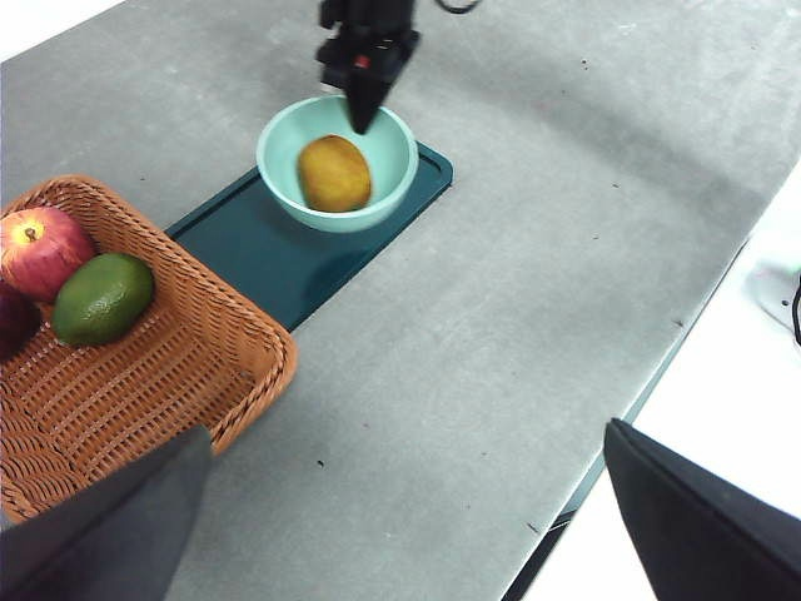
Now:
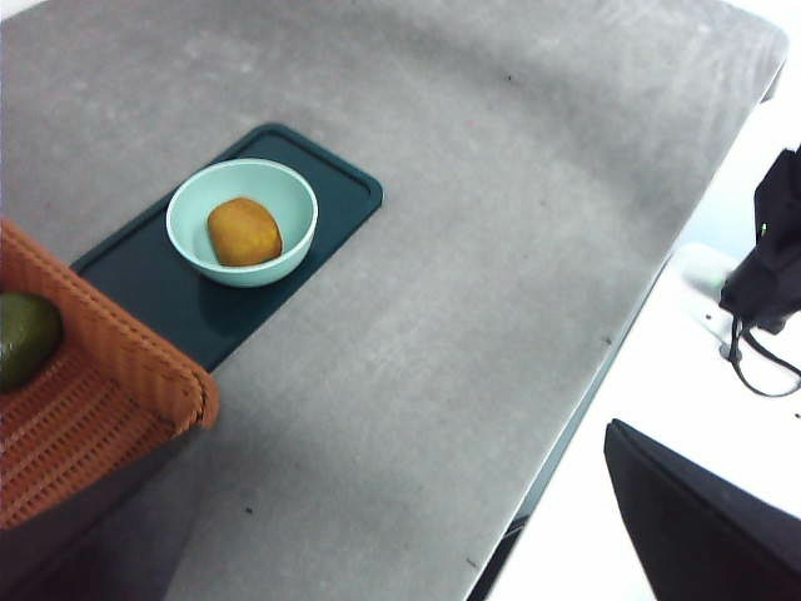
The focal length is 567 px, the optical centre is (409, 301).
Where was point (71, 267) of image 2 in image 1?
[165, 232]
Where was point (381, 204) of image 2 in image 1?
[451, 184]
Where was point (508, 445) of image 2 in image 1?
[573, 418]
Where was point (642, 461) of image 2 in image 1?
on the gripper
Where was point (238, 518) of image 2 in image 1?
[310, 470]
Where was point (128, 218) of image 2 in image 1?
[214, 192]
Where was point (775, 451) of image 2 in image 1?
out of view
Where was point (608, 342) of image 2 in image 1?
[680, 324]
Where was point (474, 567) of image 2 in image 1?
[536, 532]
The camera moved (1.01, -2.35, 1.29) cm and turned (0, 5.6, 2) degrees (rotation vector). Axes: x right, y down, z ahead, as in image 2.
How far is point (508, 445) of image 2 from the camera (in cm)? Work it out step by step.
Same point in image 1: (573, 418)
Lens distortion: small
With the camera's turn undone = (573, 418) rotated by (0, -5.6, -2) degrees = (518, 411)
Parallax in y = 411 − 445 = -34 px
Pixels from centre = 411 − 301 = 110 px
Depth = (focal length × move down − pixels from centre × move ahead) ÷ parallax = (567 × (-2.35) − 110 × 1.29) ÷ (-34) = (-1332.45 − 141.9) ÷ (-34) = -1474.35 ÷ (-34) = 43.4 cm
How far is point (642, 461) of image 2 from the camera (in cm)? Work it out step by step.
Same point in image 1: it moves with the camera, so can't triangulate
Depth by eye ≈ 10.3 cm
